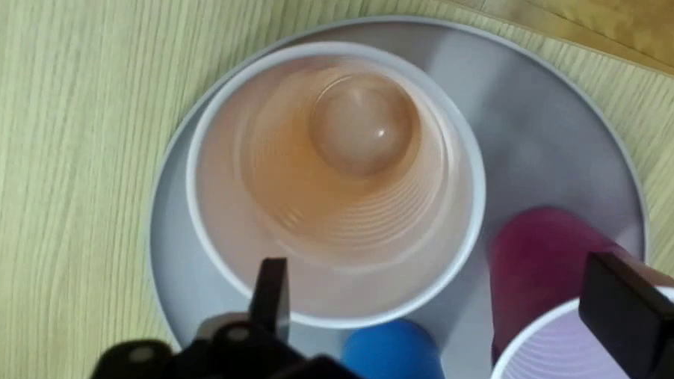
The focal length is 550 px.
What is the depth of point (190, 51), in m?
0.282
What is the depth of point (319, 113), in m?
0.275
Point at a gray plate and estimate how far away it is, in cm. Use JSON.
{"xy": [552, 149], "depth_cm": 27.4}
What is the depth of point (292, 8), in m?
0.269
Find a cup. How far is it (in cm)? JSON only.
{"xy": [336, 164], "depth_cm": 28.2}
